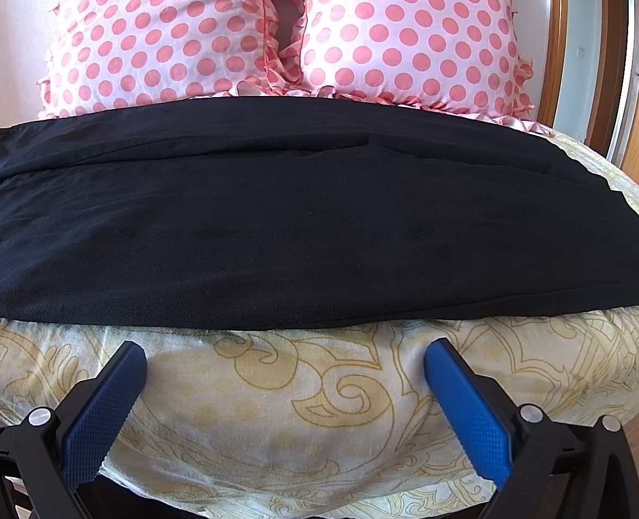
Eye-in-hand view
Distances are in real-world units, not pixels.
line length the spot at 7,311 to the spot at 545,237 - 11 inches
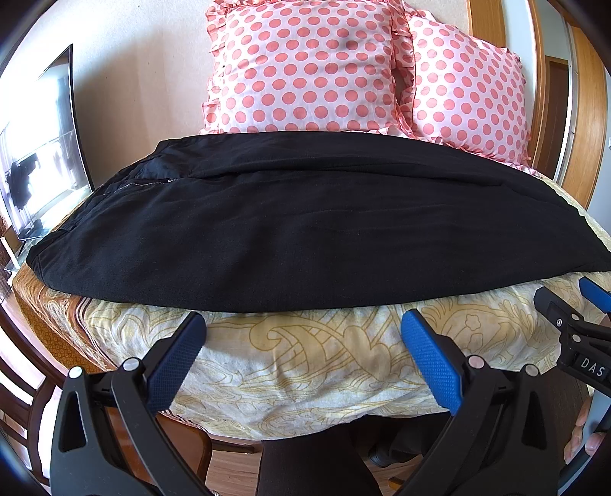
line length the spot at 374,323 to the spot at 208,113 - 24 inches
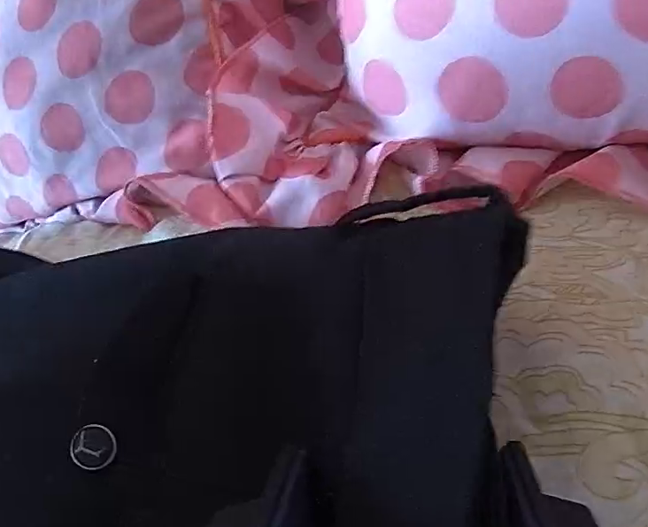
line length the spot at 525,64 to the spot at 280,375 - 5 inches
